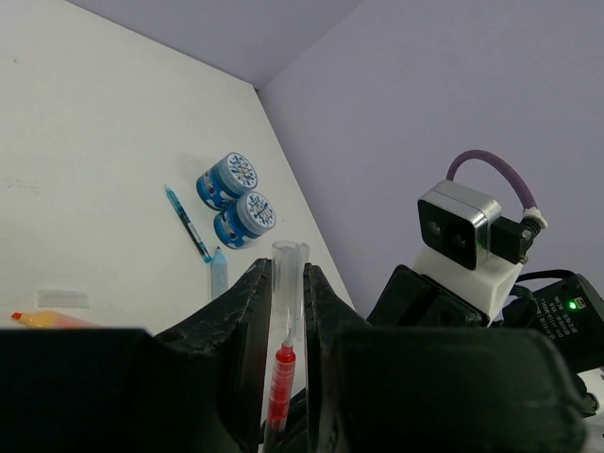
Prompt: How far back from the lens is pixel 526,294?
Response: About 25 centimetres from the camera.

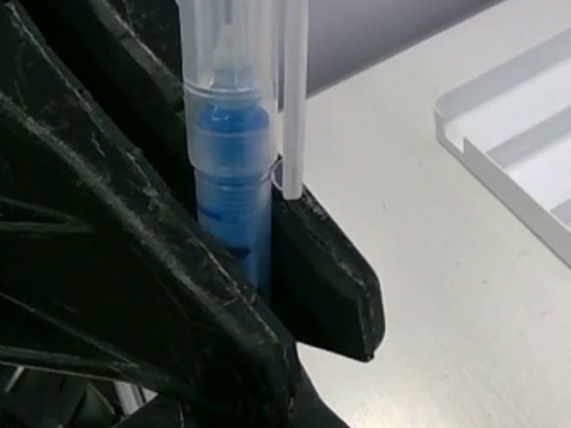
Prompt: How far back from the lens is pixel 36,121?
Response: About 9 centimetres from the camera.

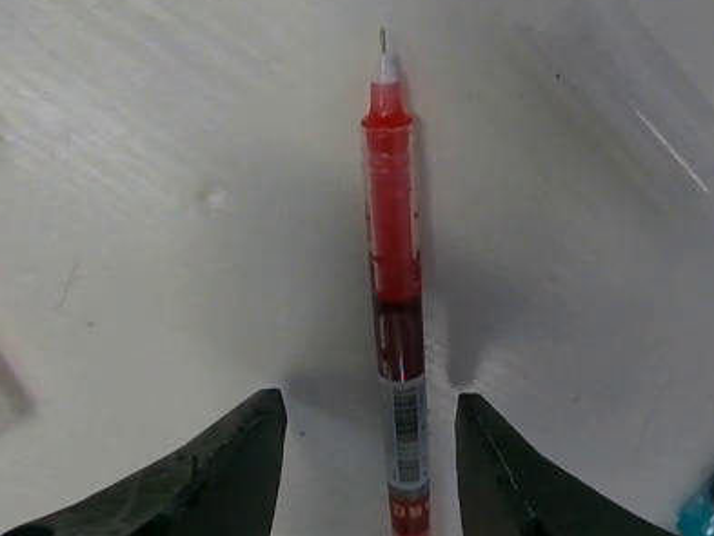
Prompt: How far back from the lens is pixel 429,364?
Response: About 15 centimetres from the camera.

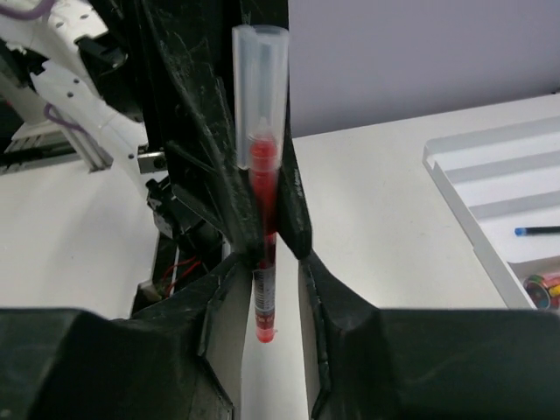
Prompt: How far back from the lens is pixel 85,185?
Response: About 70 centimetres from the camera.

